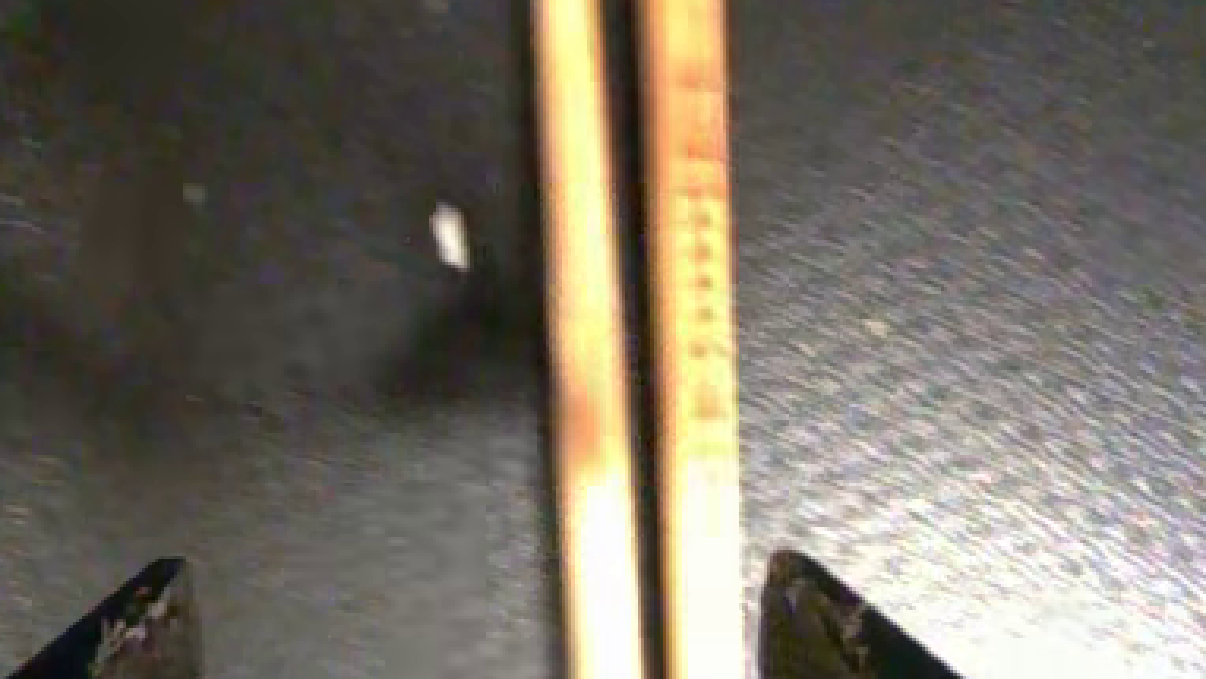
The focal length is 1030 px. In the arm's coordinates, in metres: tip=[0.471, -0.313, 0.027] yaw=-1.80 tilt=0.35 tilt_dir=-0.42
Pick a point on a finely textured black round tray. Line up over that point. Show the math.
Finely textured black round tray: pixel (1119, 247)
Where the gripper would land: (466, 508)
Error right in the image ≈ 0.079 m
Error up in the image ≈ 0.032 m
Image right, in the arm's axes = (cos(yaw), sin(yaw)) = (cos(-1.80), sin(-1.80)) = (-0.227, -0.974)
Image up, in the arm's axes = (-sin(yaw), cos(yaw)) = (0.974, -0.227)
Move = error right × image right + error up × image up = 0.079 × (-0.227, -0.974) + 0.032 × (0.974, -0.227) = (0.013, -0.084) m
Goal = tip + move = (0.471, -0.313) + (0.013, -0.084) = (0.484, -0.397) m
Distance to move = √(0.013² + (-0.084)²) = 0.085 m
Lined up before the move (within 0.02 m)? 0.085 ≥ 0.02, so no
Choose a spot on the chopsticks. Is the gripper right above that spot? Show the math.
Chopsticks: pixel (573, 314)
Where the gripper would land: (466, 508)
Error right in the image ≈ 0.012 m
Error up in the image ≈ 0.023 m
Image right, in the arm's axes = (cos(yaw), sin(yaw)) = (cos(-1.80), sin(-1.80)) = (-0.227, -0.974)
Image up, in the arm's axes = (-sin(yaw), cos(yaw)) = (0.974, -0.227)
Move = error right × image right + error up × image up = 0.012 × (-0.227, -0.974) + 0.023 × (0.974, -0.227) = (0.020, -0.017) m
Goal = tip + move = (0.471, -0.313) + (0.020, -0.017) = (0.491, -0.330) m
Distance to move = √(0.020² + (-0.017)²) = 0.026 m
Lined up (within 0.02 m)? 0.026 ≥ 0.02, so no
